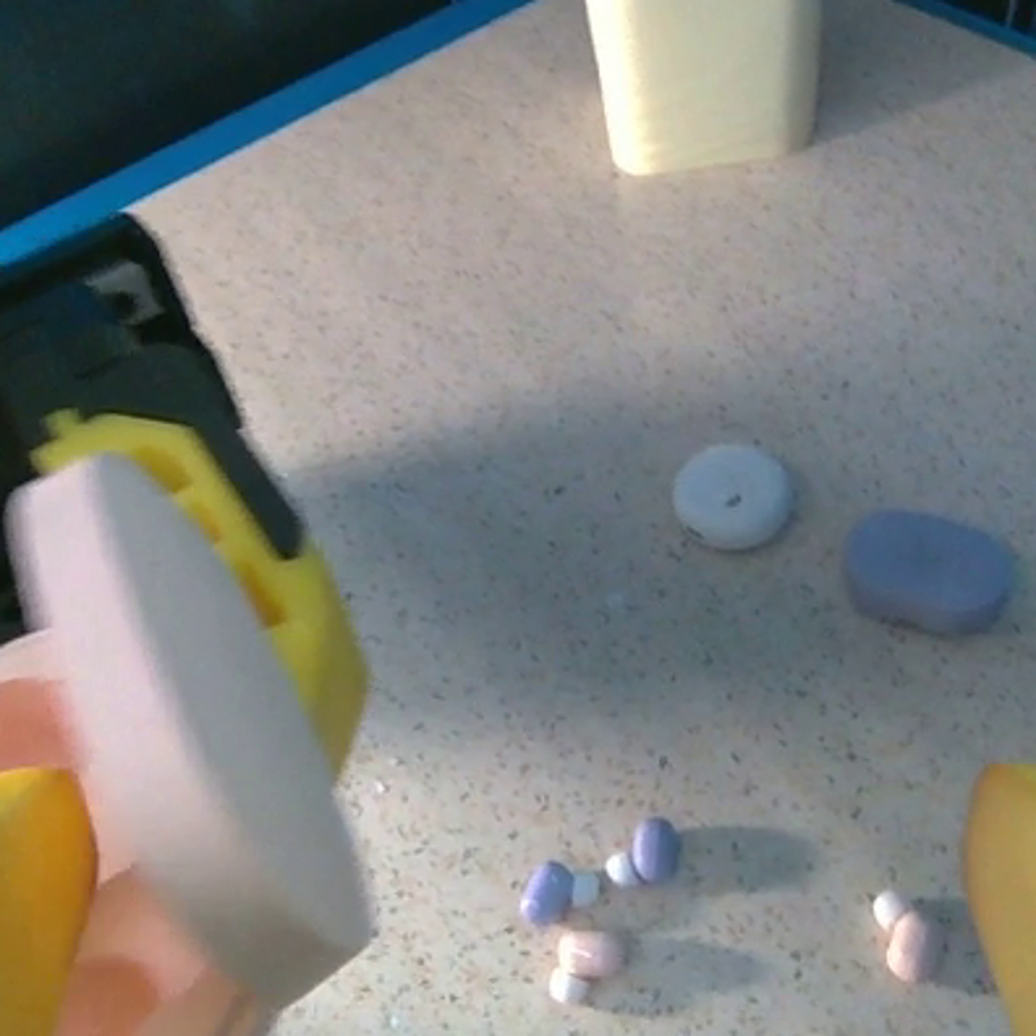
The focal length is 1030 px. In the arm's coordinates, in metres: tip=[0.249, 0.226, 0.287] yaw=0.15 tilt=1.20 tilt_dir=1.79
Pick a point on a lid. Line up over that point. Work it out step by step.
Lid: at (168, 715)
Spot straight below the gripper: below the picture
Error right in the picture ≈ -0.027 m
Error up in the picture ≈ 0.003 m
Picture right, in the arm's axes = (cos(yaw), sin(yaw)) = (cos(0.15), sin(0.15)) = (0.989, 0.149)
Picture up, in the arm's axes = (-sin(yaw), cos(yaw)) = (-0.149, 0.989)
Move = error right * picture right + error up * picture up = -0.027 * (0.989, 0.149) + 0.003 * (-0.149, 0.989) = (-0.027, -0.001) m
Goal = tip + move = (0.249, 0.226) + (-0.027, -0.001) = (0.222, 0.225) m
Distance to move = sqrt((-0.027)^2 + (-0.001)^2) = 0.027 m
Lined up to begin with (within 0.02 m)? 0.027 >= 0.02, so no
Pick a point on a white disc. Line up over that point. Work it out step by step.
White disc: at (733, 495)
Spot straight below the gripper: below the picture
Error right in the picture ≈ 0.046 m
Error up in the picture ≈ 0.231 m
Picture right, in the arm's axes = (cos(yaw), sin(yaw)) = (cos(0.15), sin(0.15)) = (0.989, 0.149)
Picture up, in the arm's axes = (-sin(yaw), cos(yaw)) = (-0.149, 0.989)
Move = error right * picture right + error up * picture up = 0.046 * (0.989, 0.149) + 0.231 * (-0.149, 0.989) = (0.011, 0.235) m
Goal = tip + move = (0.249, 0.226) + (0.011, 0.235) = (0.260, 0.461) m
Distance to move = sqrt(0.011^2 + 0.235^2) = 0.235 m
Lined up to begin with (within 0.02 m)? 0.235 >= 0.02, so no
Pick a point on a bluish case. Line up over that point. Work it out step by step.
Bluish case: at (927, 571)
Spot straight below the gripper: below the picture
Error right in the picture ≈ 0.111 m
Error up in the picture ≈ 0.181 m
Picture right, in the arm's axes = (cos(yaw), sin(yaw)) = (cos(0.15), sin(0.15)) = (0.989, 0.149)
Picture up, in the arm's axes = (-sin(yaw), cos(yaw)) = (-0.149, 0.989)
Move = error right * picture right + error up * picture up = 0.111 * (0.989, 0.149) + 0.181 * (-0.149, 0.989) = (0.083, 0.196) m
Goal = tip + move = (0.249, 0.226) + (0.083, 0.196) = (0.332, 0.422) m
Distance to move = sqrt(0.083^2 + 0.196^2) = 0.213 m
Lined up to begin with (within 0.02 m)? 0.213 >= 0.02, so no
